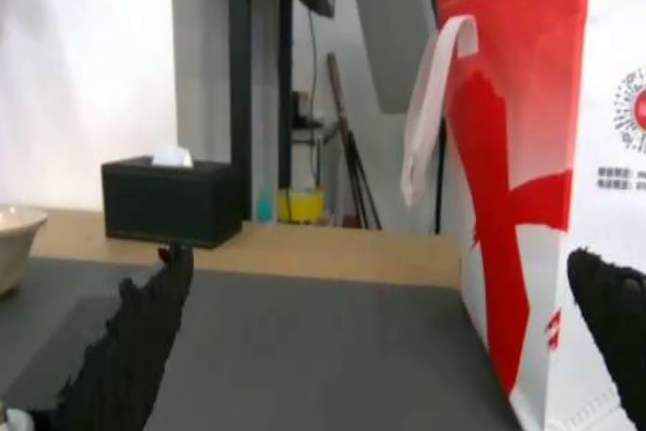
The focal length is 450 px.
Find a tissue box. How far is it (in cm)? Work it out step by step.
Pixel: (186, 204)
Opposite edges: (103, 197), (241, 207)
Apparent size = √((241 - 103)² + (207 - 197)²) = 138 px
Real size ≈ 22.4 cm
Distance from the camera = focal length × real size / apparent size = 450 × 22.4 / 138 = 73.0 cm
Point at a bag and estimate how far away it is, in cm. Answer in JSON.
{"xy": [579, 65], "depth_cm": 30.0}
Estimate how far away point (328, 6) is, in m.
1.461
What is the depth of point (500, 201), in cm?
35.0
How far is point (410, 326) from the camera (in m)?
0.529
